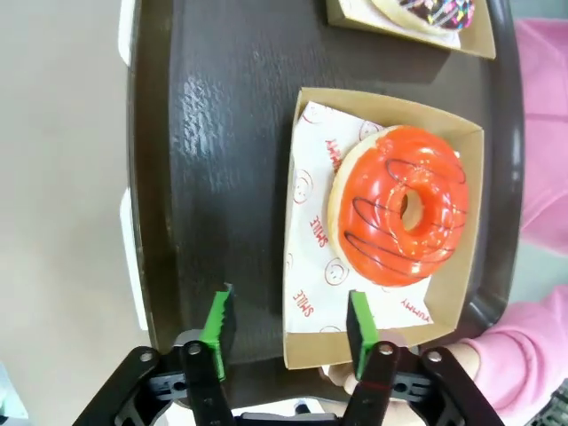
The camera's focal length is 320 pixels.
Prompt: Measure the straight-line distance from the spot at pixel <406, 310> to the spot at pixel <228, 52>. Give it in mm.
Response: 203

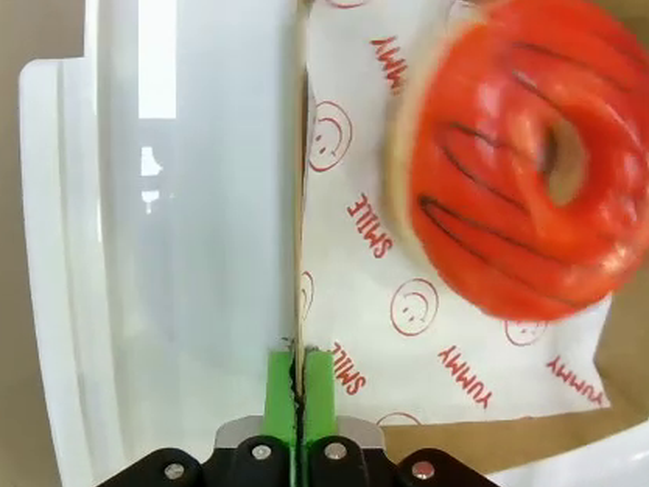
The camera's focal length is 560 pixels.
Prompt: Measure the straight-line distance from the spot at pixel <66, 53> to the spot at pixel <581, 38>. Give it in mm.
Response: 137

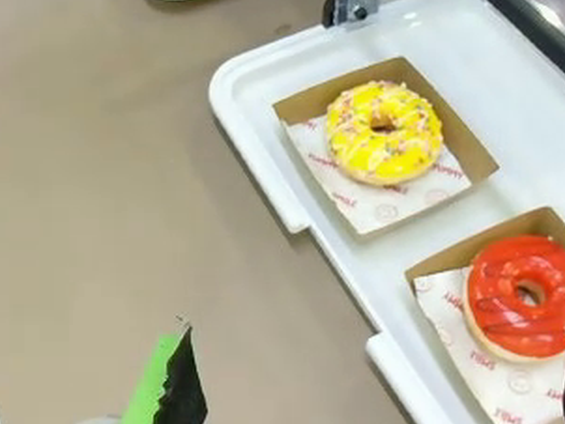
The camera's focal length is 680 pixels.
Prompt: Measure the straight-line distance from the spot at pixel <536, 337> to the brown table @ <90, 113>. Give it in mm.
Response: 417

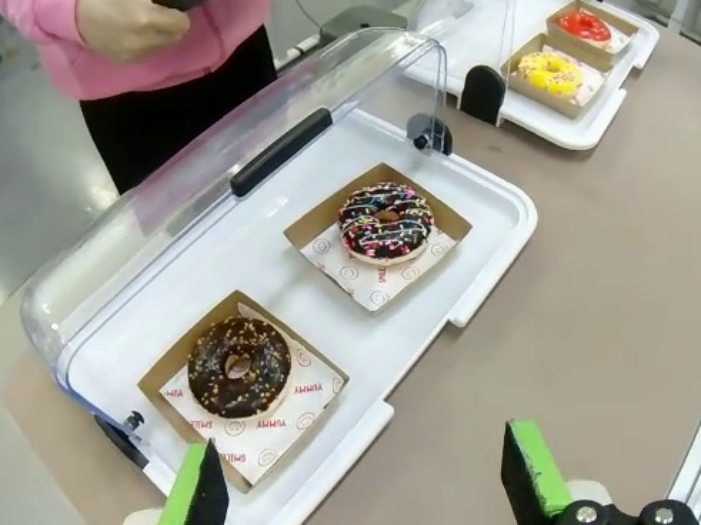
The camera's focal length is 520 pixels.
Prompt: Measure the straight-line distance from the chocolate donut @ <236, 365> to the spot at pixel <39, 153>. Give it in mm.
Response: 2140

